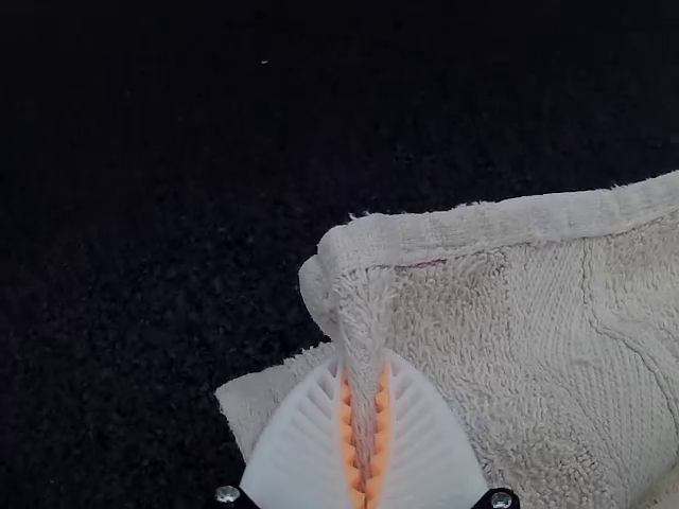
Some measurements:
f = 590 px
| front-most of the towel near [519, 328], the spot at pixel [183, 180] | the towel near [519, 328] |
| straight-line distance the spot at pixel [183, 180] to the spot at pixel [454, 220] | 9.8cm |
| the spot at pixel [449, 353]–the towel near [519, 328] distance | 2.0cm |
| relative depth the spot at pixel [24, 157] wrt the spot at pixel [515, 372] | 5.6cm |
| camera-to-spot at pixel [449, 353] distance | 14.1cm |
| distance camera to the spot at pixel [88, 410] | 15.3cm |
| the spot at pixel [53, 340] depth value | 16.2cm |
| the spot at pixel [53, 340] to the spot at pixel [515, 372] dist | 14.1cm |
